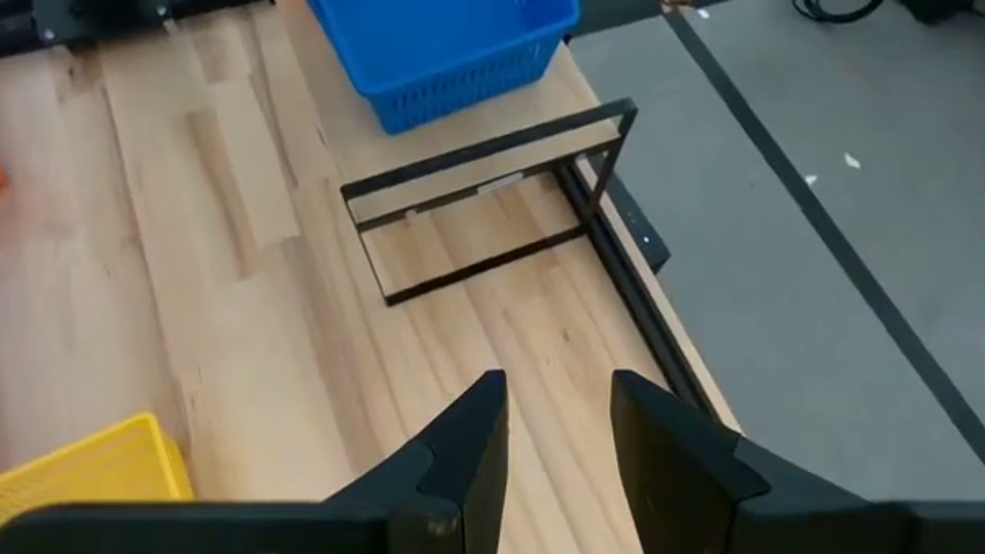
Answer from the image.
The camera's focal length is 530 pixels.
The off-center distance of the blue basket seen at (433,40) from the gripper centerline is 7 centimeters left.
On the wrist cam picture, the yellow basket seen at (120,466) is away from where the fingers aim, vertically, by 21 centimeters down.
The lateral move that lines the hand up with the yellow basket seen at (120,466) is 31 centimeters left.
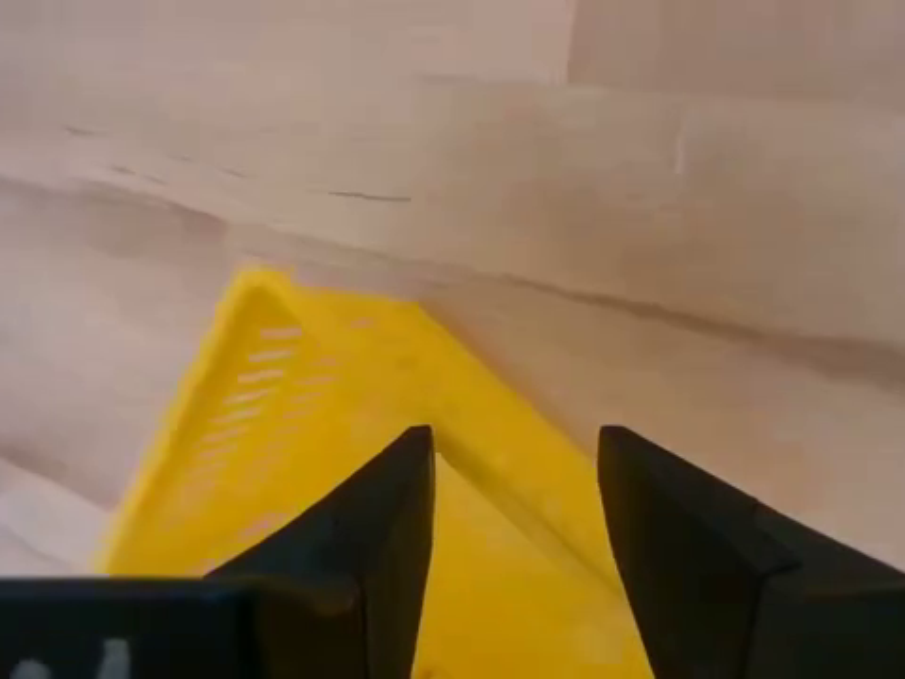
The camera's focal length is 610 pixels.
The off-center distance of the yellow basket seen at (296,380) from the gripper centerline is 6 centimeters left.
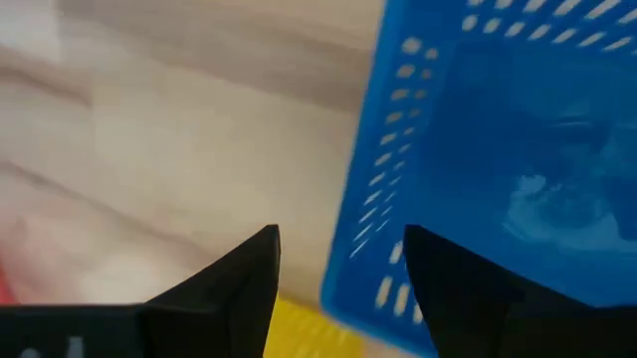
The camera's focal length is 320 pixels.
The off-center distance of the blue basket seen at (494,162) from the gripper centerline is 6 centimeters right.
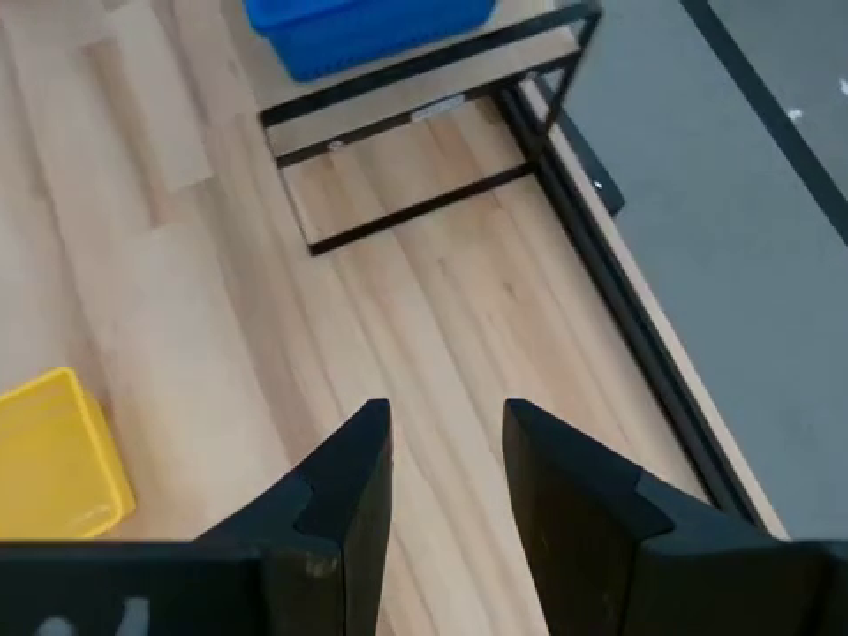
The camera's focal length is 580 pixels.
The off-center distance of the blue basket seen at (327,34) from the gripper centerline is 5 centimeters left.
